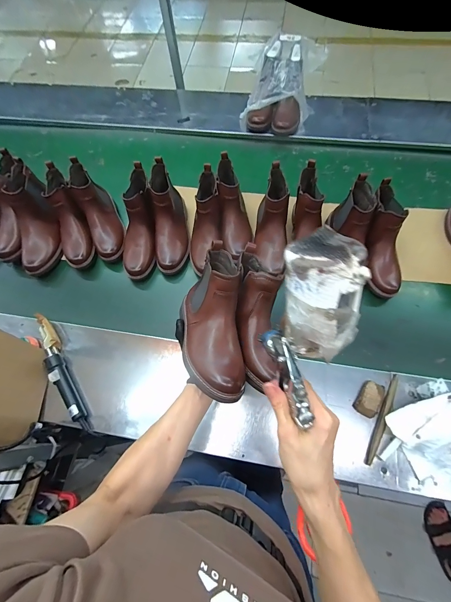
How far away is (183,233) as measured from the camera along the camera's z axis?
78.5 cm

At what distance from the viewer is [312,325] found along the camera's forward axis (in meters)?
0.295

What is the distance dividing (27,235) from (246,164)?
741 mm

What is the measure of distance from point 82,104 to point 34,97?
0.223 metres

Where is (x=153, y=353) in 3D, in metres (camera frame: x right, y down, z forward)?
(-0.176, 0.129, 0.664)

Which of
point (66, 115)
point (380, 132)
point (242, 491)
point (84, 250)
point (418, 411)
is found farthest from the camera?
point (66, 115)

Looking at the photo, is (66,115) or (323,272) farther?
(66,115)

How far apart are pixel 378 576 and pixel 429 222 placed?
1369 millimetres

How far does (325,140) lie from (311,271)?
0.933 metres

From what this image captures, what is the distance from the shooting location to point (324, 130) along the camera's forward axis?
99.2cm

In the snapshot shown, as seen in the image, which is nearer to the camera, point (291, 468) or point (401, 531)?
point (291, 468)

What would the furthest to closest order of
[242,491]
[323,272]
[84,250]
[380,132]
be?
[380,132] > [84,250] > [242,491] > [323,272]

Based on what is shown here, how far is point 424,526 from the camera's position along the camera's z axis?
3.700 ft

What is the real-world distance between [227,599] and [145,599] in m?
0.068

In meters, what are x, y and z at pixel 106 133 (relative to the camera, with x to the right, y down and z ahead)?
(-0.458, -0.643, 1.042)

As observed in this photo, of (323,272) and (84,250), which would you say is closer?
(323,272)

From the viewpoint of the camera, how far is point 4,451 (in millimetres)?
496

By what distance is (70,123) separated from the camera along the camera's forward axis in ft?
3.578

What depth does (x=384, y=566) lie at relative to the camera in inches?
43.60

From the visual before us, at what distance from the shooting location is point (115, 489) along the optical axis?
0.343 metres

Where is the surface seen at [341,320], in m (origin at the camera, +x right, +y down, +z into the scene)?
(0.122, 0.020, 0.286)

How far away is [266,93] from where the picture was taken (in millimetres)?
904

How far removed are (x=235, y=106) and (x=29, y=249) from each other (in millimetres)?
891
